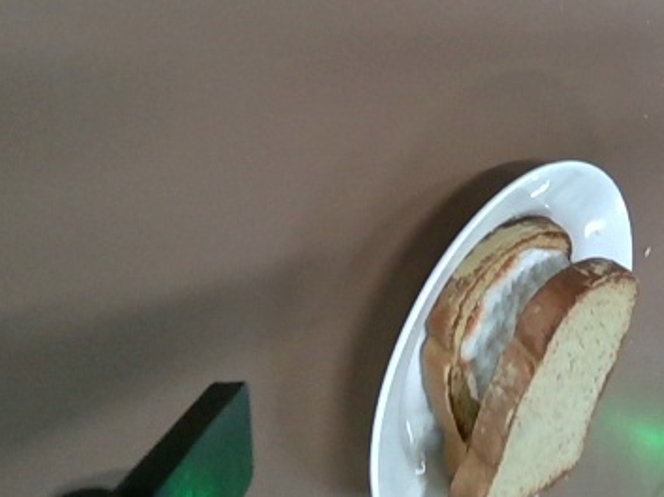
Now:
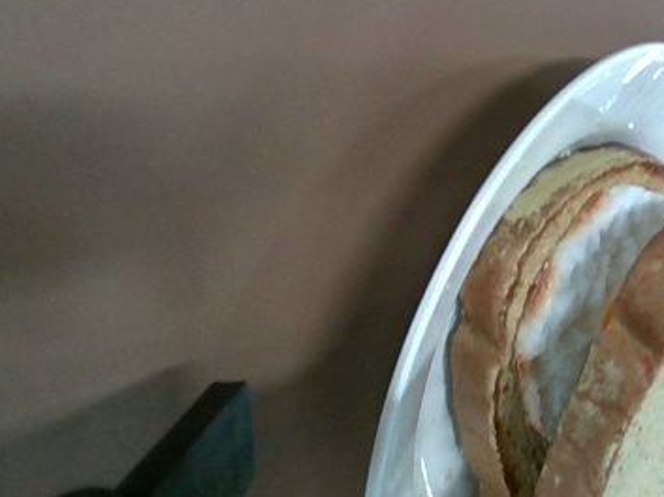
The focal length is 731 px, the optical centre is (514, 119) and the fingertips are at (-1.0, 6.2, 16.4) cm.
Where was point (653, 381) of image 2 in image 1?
[535, 374]
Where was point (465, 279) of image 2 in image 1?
[428, 314]
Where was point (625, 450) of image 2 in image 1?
[520, 413]
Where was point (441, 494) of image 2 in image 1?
[419, 438]
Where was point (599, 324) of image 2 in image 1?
[511, 338]
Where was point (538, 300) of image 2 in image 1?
[473, 325]
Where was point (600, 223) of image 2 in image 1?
[512, 276]
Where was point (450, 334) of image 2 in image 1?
[422, 345]
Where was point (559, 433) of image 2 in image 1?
[483, 404]
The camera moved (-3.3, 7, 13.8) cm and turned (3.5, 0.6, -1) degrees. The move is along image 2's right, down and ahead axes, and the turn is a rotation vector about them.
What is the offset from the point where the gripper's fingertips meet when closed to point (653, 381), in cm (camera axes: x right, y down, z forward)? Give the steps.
In image 1: (535, 374)
Lens distortion: small
Corrected for the turn = (535, 374) rotated by (-3.5, -0.6, 1) degrees = (523, 425)
Parallax in x = 523 - 653 = -130 px
Pixels from centre = 523 - 514 = 9 px
Depth = (focal length · move right - pixels from centre · move ahead) / parallax = (731 · (-3.3) - 9 · 13.8) / (-130) = (-2412.3 - 124.2) / (-130) = -2536.5 / (-130) = 19.5 cm
Right of the camera = (x - centre x) · depth / focal length = (653 - 514) · 19.5 / 731 = 3.7 cm
Down from the camera = (y - centre y) · depth / focal length = (381 - 119) · 19.5 / 731 = 7.0 cm
From the fingertips = (right, down, depth) - fingertips = (3.7, 7.0, 19.5) - (-1.0, 6.2, 16.4) = (4.7, 0.8, 3.1) cm
Is that point where the fingertips would close? no
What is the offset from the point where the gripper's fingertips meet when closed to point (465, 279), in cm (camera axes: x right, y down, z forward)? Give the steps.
In image 1: (428, 314)
Lens distortion: small
Corrected for the turn = (428, 314) rotated by (-3.5, -0.6, 1) degrees = (415, 361)
Parallax in y = 361 - 279 = 82 px
Pixels from centre = 361 - 119 = 242 px
Depth = (focal length · move down - pixels from centre · move ahead) / parallax = (731 · 7 - 242 · 13.8) / 82 = (5117 - 3339.6) / 82 = 1777.4 / 82 = 21.7 cm
Right of the camera = (x - centre x) · depth / focal length = (465 - 514) · 21.7 / 731 = -1.5 cm
Down from the camera = (y - centre y) · depth / focal length = (279 - 119) · 21.7 / 731 = 4.7 cm
From the fingertips = (right, down, depth) - fingertips = (-1.5, 4.7, 21.7) - (-1.0, 6.2, 16.4) = (-0.5, -1.5, 5.3) cm
Is that point where the fingertips would close? no
